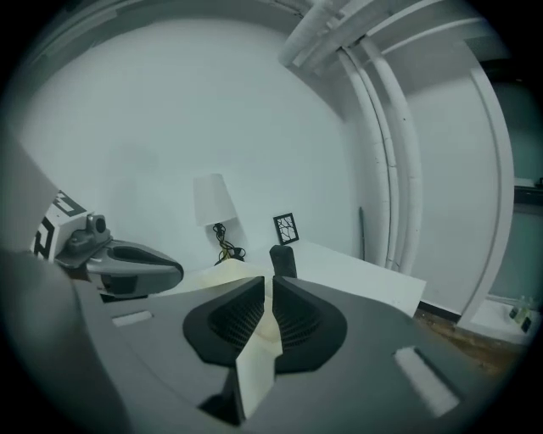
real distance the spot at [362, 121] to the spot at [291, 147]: 66.1cm
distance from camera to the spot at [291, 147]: 68.3cm
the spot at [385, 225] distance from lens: 64.0cm
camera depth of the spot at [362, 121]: 71.9cm
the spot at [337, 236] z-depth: 88.8cm
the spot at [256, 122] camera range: 59.0cm
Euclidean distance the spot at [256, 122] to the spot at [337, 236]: 91.9cm
